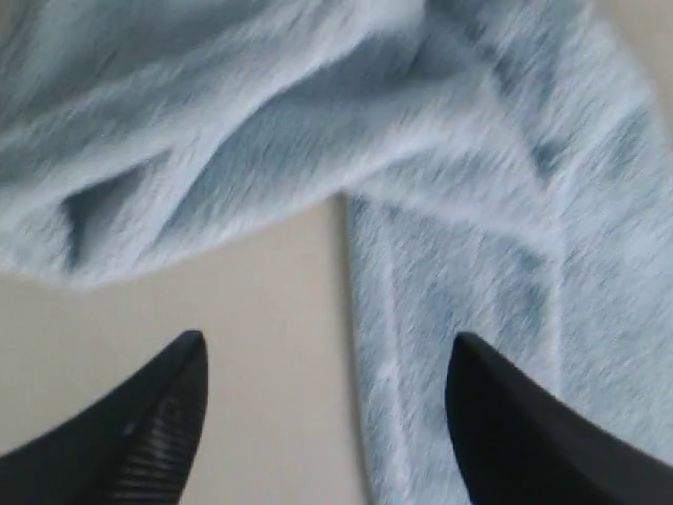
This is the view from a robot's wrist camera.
**Looking at the image, is the towel located at (473,274) situated on the gripper's left or right?**
right

**Range to the towel located at (473,274)?**
about 10.6 inches

